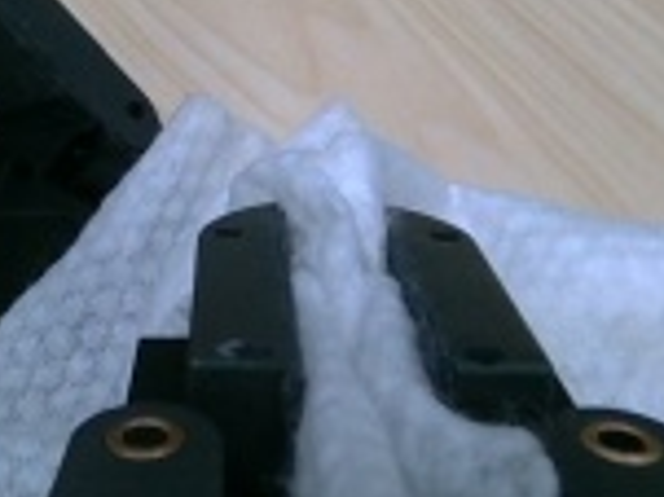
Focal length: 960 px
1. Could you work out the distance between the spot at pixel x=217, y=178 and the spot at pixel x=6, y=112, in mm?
42 millimetres
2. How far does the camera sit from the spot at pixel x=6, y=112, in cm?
13.5 centimetres
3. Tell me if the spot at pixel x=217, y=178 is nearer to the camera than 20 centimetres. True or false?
True
